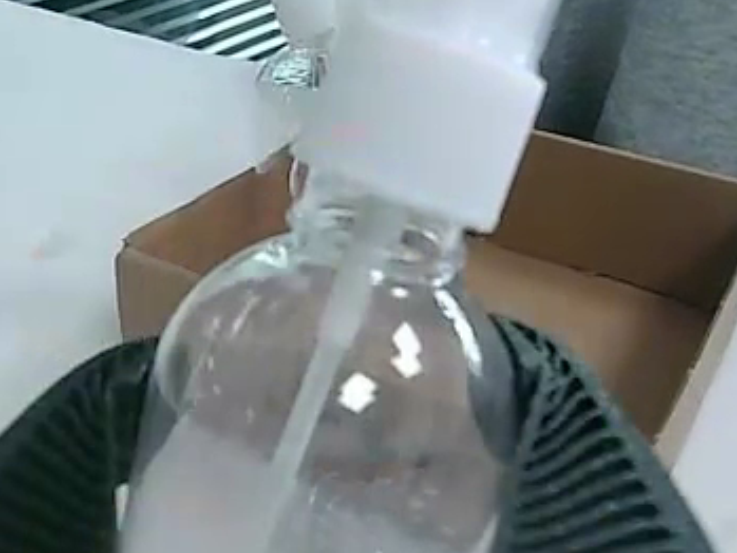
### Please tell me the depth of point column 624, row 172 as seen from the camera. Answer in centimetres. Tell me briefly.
Roughly 33.7 centimeters.

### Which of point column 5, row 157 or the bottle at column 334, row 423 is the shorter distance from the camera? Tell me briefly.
The bottle at column 334, row 423, it seems.

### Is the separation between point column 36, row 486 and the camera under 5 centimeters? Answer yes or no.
no

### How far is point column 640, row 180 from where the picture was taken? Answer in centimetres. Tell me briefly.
Depth: 33.5 centimeters.

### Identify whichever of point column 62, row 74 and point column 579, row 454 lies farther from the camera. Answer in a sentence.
My answer is point column 62, row 74.

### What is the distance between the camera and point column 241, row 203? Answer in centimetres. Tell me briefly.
Maybe 32.5 centimeters.

